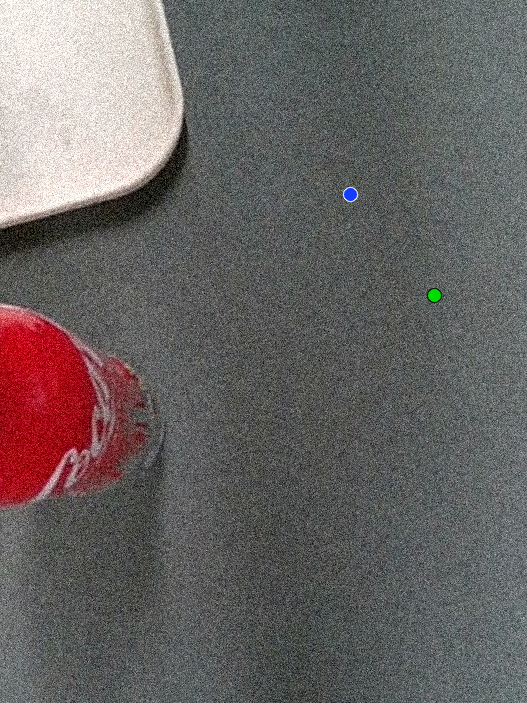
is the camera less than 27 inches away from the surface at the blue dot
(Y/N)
Y
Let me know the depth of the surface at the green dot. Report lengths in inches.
roughly 11.4 inches
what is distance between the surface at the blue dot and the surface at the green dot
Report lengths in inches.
roughly 2.0 inches
